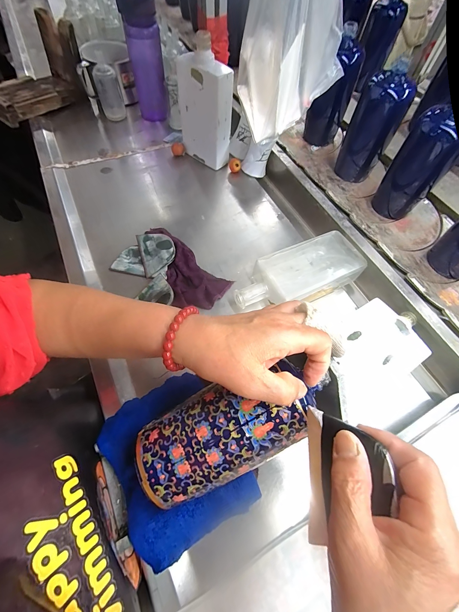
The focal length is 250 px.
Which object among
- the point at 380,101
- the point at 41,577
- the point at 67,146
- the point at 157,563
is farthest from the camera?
the point at 67,146

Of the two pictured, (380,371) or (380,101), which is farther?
(380,101)

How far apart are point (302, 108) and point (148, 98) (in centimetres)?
46.2

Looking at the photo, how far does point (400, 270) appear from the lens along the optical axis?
43.9 centimetres

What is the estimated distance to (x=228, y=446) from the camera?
8.28 inches

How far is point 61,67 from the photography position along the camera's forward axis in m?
0.66

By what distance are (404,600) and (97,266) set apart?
491 millimetres

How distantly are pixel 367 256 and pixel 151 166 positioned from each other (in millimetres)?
501

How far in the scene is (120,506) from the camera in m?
0.27

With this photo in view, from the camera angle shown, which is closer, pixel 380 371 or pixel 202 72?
pixel 380 371

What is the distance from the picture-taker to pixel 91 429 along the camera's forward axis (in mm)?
294

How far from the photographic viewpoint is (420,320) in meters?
0.40

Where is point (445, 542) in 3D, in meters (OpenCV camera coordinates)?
(0.108, 0.118, 0.127)

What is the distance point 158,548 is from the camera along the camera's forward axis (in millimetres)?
237

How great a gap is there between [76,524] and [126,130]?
2.567ft

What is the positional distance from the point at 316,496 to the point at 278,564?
15.7 centimetres

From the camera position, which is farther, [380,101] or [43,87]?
[43,87]

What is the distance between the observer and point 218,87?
1.485 feet

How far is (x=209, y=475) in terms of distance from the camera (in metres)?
0.21

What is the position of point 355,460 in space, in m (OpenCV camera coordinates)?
(0.080, 0.098, 0.162)

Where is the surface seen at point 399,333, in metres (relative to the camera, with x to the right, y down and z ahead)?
(0.246, 0.039, 0.369)

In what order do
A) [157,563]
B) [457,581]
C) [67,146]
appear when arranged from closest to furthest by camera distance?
[457,581] → [157,563] → [67,146]

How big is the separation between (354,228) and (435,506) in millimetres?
438
